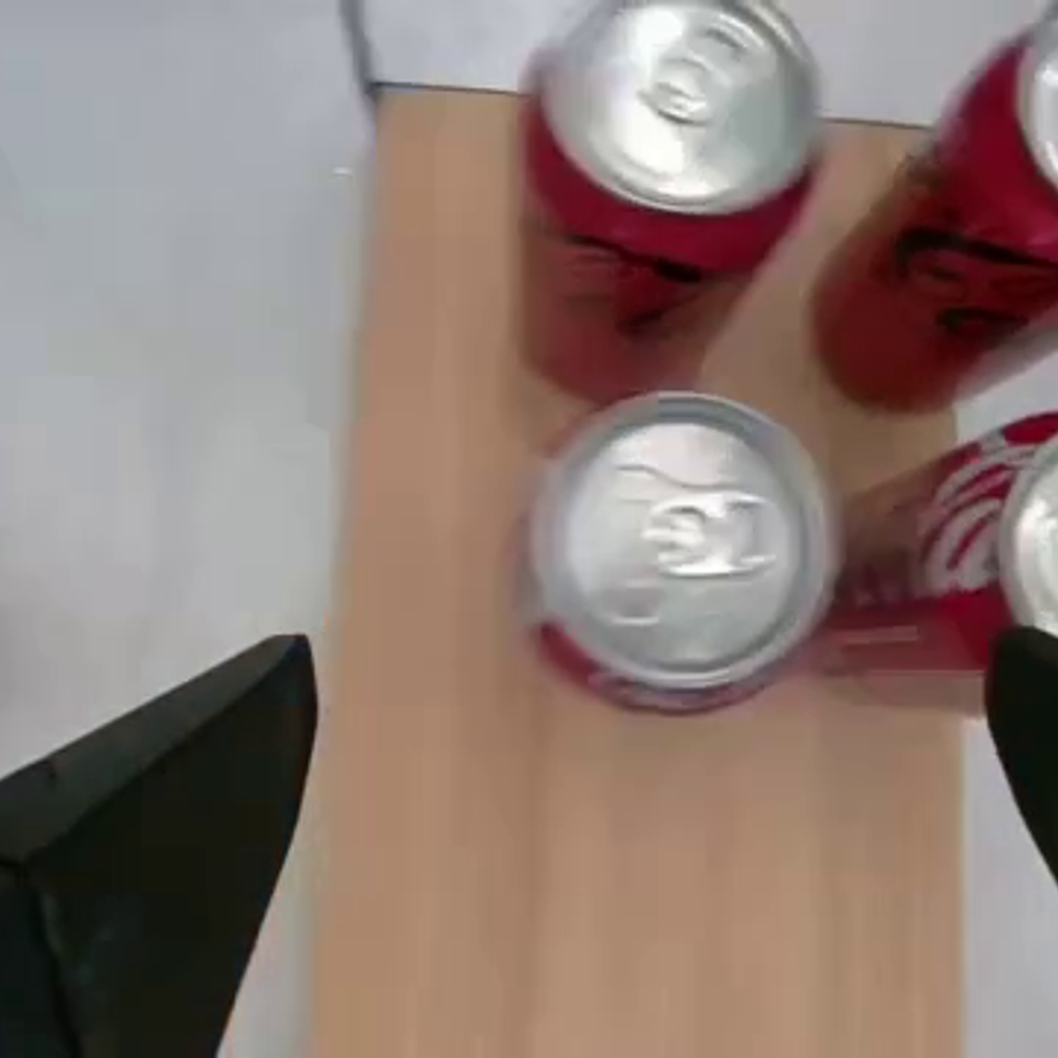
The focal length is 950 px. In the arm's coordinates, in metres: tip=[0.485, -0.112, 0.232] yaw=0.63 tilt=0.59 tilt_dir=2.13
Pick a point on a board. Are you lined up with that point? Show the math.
Board: at (653, 850)
Where the gripper would land: (567, 729)
Gap right in the picture ≈ 0.026 m
Gap up in the picture ≈ -0.035 m
Picture right, in the arm's axes = (cos(yaw), sin(yaw)) = (cos(0.63), sin(0.63)) = (0.808, 0.589)
Picture up, in the arm's axes = (-sin(yaw), cos(yaw)) = (-0.589, 0.808)
Move = gap right × picture right + gap up × picture up = 0.026 × (0.808, 0.589) + (-0.035) × (-0.589, 0.808) = (0.042, -0.013) m
Goal = tip + move = (0.485, -0.112) + (0.042, -0.013) = (0.527, -0.125) m
Length of the move = √(0.042² + (-0.013)²) = 0.044 m
Lined up (within 0.02 m)? 0.044 ≥ 0.02, so no
